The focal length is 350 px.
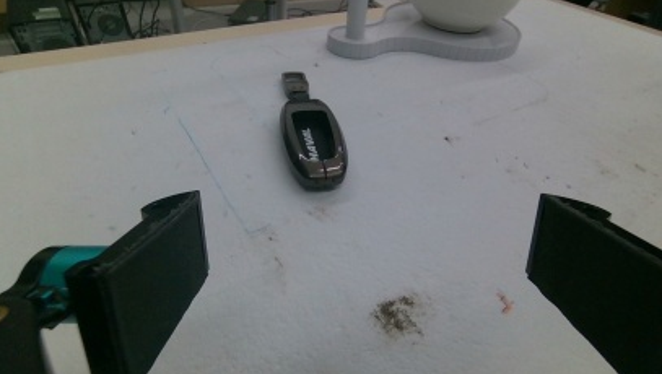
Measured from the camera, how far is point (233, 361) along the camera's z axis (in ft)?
0.470

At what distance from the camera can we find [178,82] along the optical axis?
30.7 centimetres

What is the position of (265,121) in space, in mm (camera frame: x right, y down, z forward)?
(-50, -51, 272)

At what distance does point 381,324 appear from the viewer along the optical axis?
0.160 metres

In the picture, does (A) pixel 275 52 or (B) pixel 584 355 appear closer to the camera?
(B) pixel 584 355

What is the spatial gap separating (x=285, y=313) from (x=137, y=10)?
2.293 metres

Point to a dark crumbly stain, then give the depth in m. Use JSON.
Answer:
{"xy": [399, 313], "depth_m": 0.164}

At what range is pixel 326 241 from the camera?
0.192 metres

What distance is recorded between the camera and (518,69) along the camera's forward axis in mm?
384

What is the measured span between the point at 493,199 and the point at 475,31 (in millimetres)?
274

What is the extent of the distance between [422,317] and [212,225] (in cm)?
11.9

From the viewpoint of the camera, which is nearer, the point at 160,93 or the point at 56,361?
the point at 56,361

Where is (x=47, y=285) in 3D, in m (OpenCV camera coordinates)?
(-0.056, 0.019, 0.069)

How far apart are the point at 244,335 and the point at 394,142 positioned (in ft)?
0.564

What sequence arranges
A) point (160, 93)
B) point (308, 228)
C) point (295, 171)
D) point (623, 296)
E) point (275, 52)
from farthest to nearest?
point (275, 52) → point (160, 93) → point (295, 171) → point (308, 228) → point (623, 296)

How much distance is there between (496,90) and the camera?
0.343 meters

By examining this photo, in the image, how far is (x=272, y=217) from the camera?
202mm

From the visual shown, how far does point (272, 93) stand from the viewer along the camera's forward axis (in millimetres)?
305
